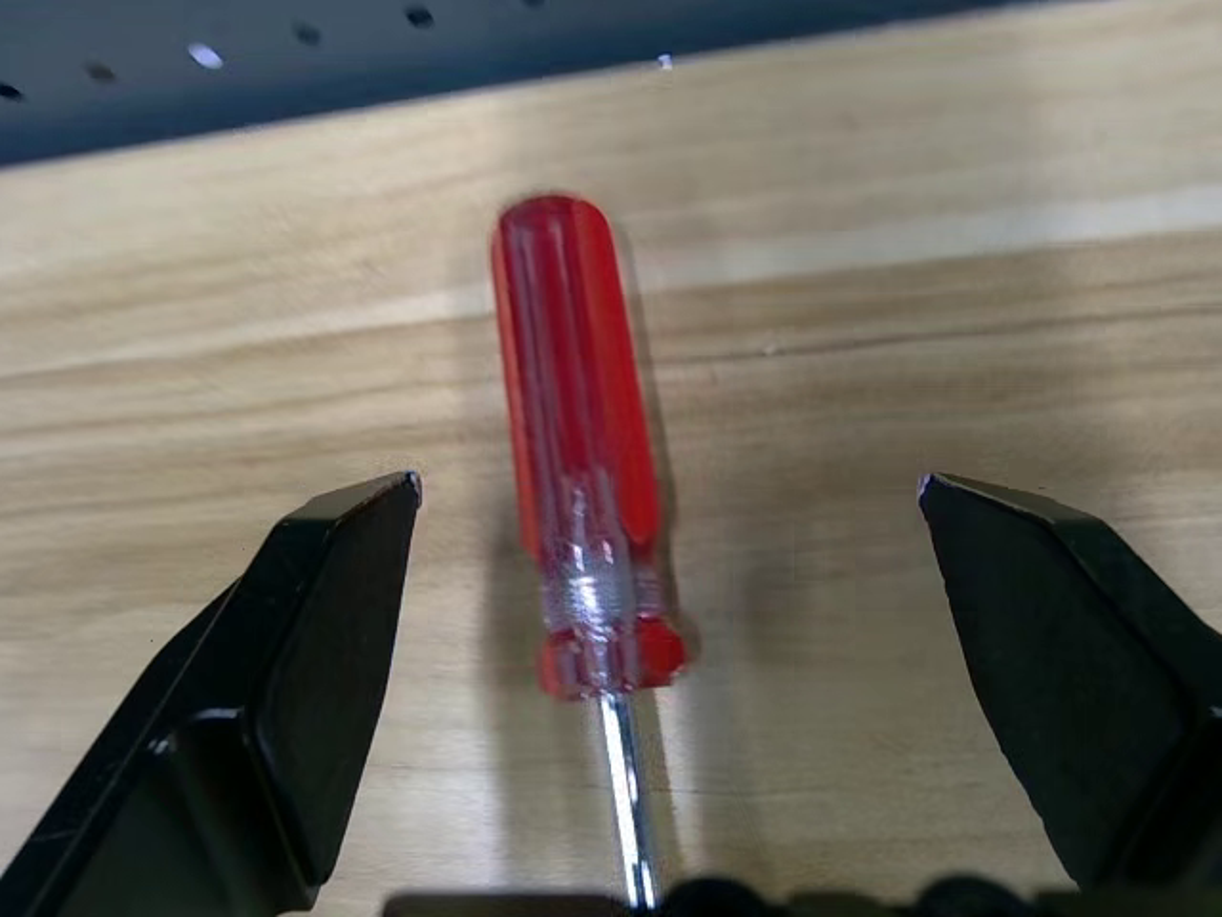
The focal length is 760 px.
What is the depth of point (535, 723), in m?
0.12
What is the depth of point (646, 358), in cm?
14.3
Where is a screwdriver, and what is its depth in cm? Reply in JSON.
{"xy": [583, 467], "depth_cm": 12.1}
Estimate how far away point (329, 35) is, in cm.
16.1
